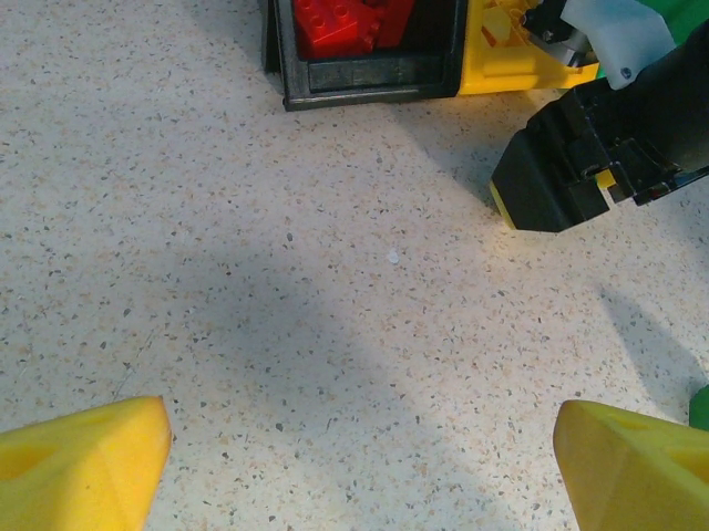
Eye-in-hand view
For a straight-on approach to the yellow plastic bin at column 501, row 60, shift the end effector 9.4 cm to the right and 6.5 cm up.
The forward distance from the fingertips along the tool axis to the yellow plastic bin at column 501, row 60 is 25.8 cm.
